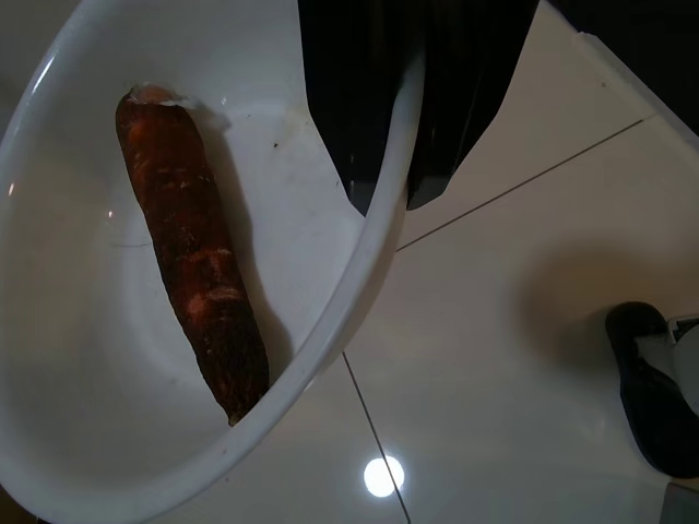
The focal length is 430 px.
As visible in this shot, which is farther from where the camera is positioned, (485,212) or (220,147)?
(485,212)

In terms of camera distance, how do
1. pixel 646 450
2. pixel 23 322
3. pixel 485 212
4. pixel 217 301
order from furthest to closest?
pixel 485 212
pixel 646 450
pixel 23 322
pixel 217 301

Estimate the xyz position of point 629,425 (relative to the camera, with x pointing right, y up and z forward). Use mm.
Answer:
(332, -185, 508)

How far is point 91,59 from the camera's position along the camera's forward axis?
15.5cm

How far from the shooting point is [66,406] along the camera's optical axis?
13.7 cm

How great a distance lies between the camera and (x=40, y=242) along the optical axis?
0.16 metres

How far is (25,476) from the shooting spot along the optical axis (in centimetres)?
11.2

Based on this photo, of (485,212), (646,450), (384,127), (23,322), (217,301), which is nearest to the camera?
(384,127)

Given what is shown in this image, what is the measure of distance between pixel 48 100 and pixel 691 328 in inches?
18.19

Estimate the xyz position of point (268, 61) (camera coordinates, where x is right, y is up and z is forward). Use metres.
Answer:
(-0.027, 0.068, 0.142)

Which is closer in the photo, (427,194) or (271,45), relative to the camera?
(427,194)

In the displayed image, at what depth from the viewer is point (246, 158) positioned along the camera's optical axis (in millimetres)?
149

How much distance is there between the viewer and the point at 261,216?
0.14 metres

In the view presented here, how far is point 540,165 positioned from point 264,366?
1.963ft

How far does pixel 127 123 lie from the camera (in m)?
0.15

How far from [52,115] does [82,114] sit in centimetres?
1.0

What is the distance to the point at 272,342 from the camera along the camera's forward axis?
4.92 inches

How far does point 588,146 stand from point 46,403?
662 mm

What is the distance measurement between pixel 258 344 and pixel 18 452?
0.07 meters

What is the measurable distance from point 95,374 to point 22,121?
0.10 metres

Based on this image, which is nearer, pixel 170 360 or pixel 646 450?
pixel 170 360

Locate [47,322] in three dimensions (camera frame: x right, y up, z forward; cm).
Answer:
(-11.0, -2.0, 15.6)

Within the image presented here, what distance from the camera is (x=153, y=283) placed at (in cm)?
16.1
